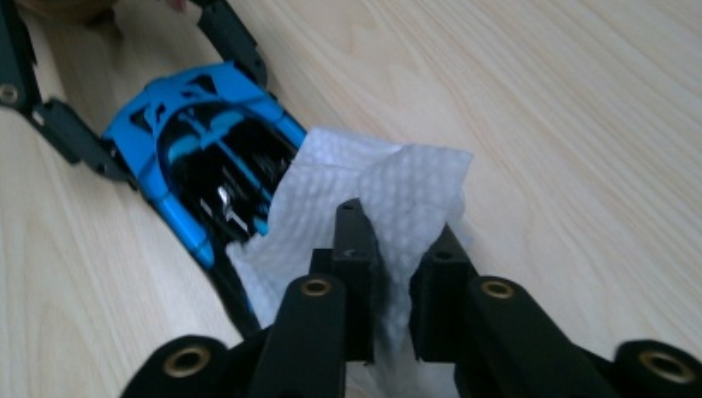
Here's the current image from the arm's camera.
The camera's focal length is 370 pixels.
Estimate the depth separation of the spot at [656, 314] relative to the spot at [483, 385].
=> Approximately 7.7 centimetres.
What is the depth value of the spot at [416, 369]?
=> Approximately 8.3 centimetres.
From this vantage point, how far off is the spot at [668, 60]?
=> Approximately 19.4 centimetres.
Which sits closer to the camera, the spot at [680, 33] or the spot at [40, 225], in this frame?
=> The spot at [40, 225].
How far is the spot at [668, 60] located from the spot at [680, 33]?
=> Approximately 2.4 centimetres.
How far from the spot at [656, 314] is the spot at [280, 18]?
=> Approximately 22.4 centimetres.
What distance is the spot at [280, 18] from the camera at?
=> Approximately 21.1 centimetres.
